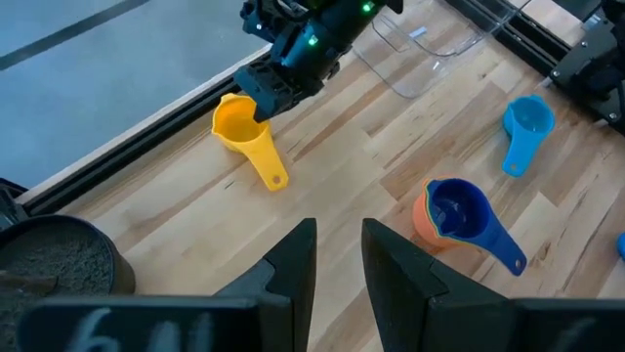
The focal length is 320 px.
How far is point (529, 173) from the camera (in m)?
0.477
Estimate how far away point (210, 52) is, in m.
1.530
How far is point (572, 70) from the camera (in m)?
0.533
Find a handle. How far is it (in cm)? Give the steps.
Position in the image: (268, 167)
Endpoints: (259, 150), (280, 188)
Apparent span = sqrt((280 - 259)**2 + (188 - 150)**2) = 43 px
Real span ~ 5.5 cm
Depth = focal length * real span / apparent span = 320 * 5.5 / 43 = 40.9 cm
